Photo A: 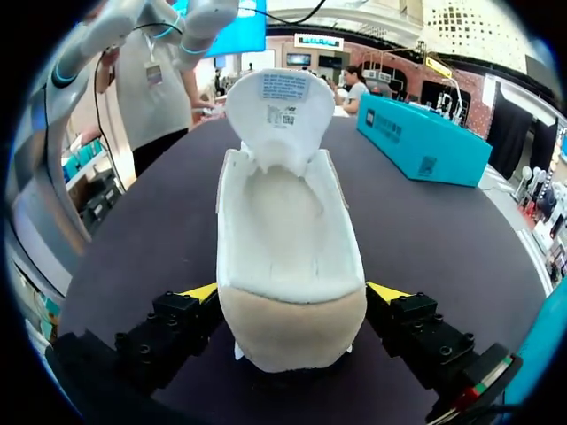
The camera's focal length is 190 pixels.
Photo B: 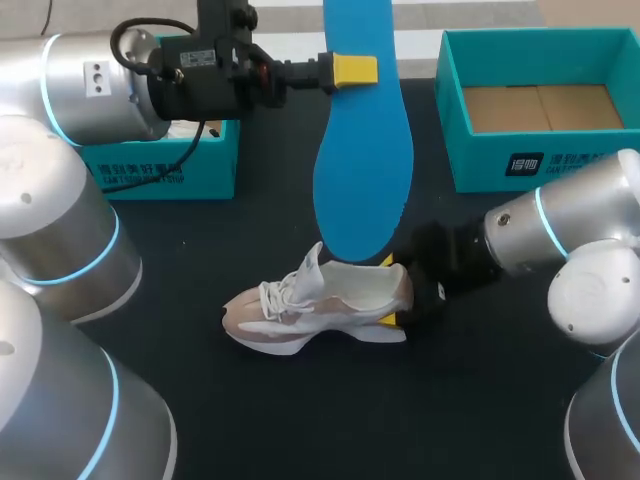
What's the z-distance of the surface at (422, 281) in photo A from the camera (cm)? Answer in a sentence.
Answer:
In camera coordinates, the surface at (422, 281) in photo A has a depth of 16.9 centimetres.
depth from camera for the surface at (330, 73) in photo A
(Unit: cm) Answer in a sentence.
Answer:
The range from the camera to the surface at (330, 73) in photo A is 514.6 centimetres.
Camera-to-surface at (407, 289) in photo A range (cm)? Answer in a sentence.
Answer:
From the lens, the surface at (407, 289) in photo A is about 16.4 centimetres away.
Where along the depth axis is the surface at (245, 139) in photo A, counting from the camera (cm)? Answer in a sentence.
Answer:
From where the picture was taken, the surface at (245, 139) in photo A is about 12.9 centimetres away.
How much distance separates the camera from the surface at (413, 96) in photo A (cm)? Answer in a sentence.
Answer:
The surface at (413, 96) in photo A sits 471.4 centimetres from the camera.
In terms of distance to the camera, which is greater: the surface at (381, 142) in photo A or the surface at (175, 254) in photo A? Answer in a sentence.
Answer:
Of the surface at (381, 142) in photo A and the surface at (175, 254) in photo A, the more remote from the camera is the surface at (381, 142) in photo A.
